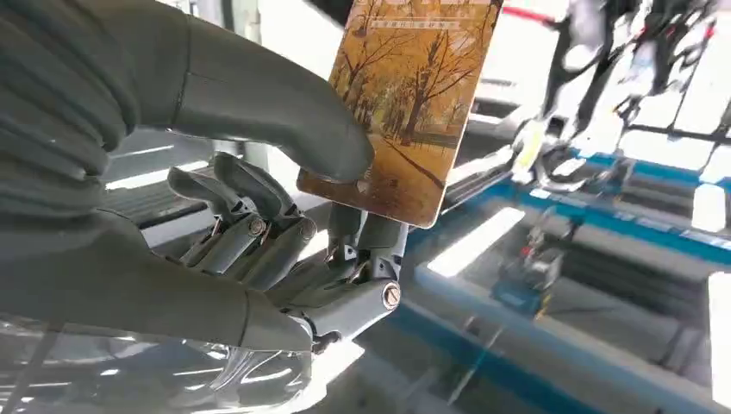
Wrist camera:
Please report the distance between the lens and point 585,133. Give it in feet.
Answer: approximately 5.4 feet
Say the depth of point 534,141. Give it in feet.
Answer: approximately 6.0 feet
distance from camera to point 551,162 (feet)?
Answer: approximately 6.2 feet
